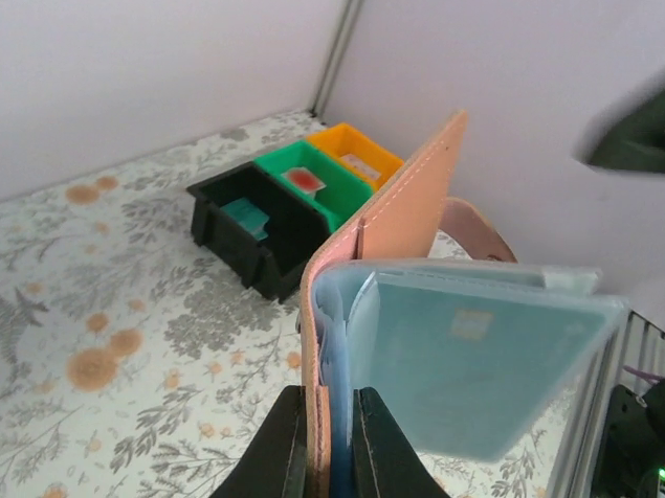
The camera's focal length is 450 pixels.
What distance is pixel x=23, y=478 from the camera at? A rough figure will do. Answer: 36 cm.
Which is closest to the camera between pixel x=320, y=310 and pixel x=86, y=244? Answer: Pixel x=320, y=310.
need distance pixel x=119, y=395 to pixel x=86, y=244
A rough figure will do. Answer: 21 cm.
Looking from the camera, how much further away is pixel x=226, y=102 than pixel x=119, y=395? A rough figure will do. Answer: 34 cm.
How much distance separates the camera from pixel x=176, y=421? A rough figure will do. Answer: 44 cm.
